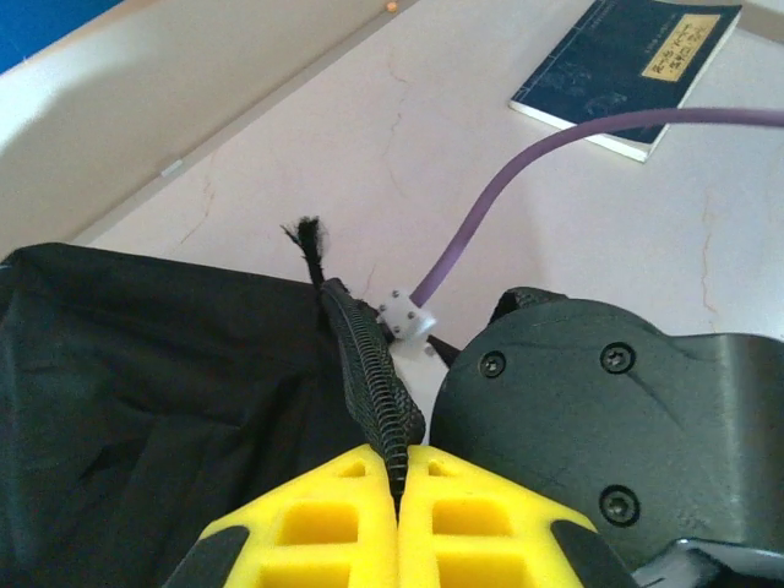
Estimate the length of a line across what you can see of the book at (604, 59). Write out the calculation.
True span ≈ 16.9 cm
Endpoints: (532, 73), (727, 36)
Apparent span = sqrt((727 - 532)^2 + (73 - 36)^2) = 198 px
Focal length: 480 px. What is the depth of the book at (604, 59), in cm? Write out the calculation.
Distance = focal length * true span / apparent span = 480 * 16.9 / 198 = 41.0 cm
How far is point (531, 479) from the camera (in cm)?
9.1
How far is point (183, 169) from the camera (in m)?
0.478
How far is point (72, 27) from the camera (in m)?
0.366
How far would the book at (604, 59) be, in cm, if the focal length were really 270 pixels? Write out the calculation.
Distance = focal length * true span / apparent span = 270 * 16.9 / 198 = 23.0 cm
